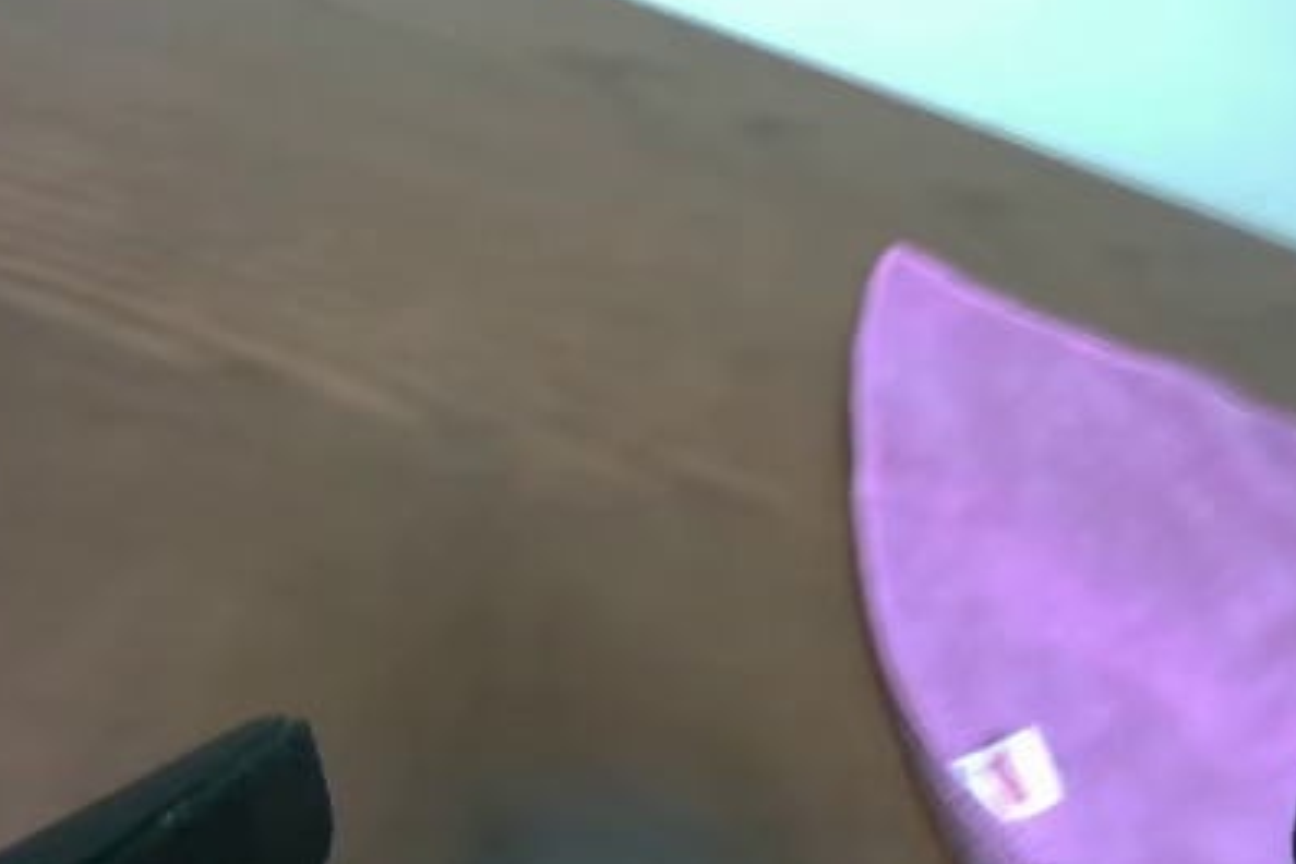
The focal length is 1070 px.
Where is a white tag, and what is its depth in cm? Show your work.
Position in the image: (1009, 774)
Opposite edges: (993, 743), (1026, 817)
Size in pixels = sqrt((1026 - 993)^2 + (817 - 743)^2) = 81 px
Real size: about 2.1 cm
Distance from the camera = focal length * real size / size in pixels = 1070 * 2.1 / 81 = 27.7 cm
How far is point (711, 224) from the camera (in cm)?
44.2
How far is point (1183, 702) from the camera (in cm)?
33.8
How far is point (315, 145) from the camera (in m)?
0.38
